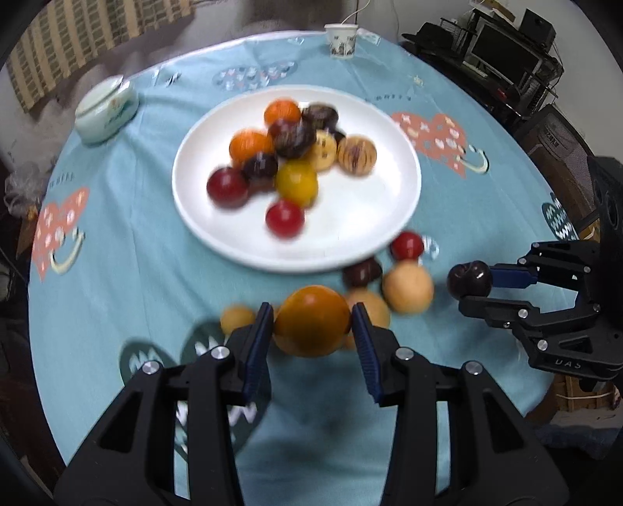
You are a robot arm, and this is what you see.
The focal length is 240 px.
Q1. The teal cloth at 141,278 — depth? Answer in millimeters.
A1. approx. 181mm

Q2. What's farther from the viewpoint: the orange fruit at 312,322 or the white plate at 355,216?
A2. the white plate

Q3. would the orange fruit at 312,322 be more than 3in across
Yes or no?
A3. no

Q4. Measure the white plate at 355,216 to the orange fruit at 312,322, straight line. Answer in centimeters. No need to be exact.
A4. approx. 13cm

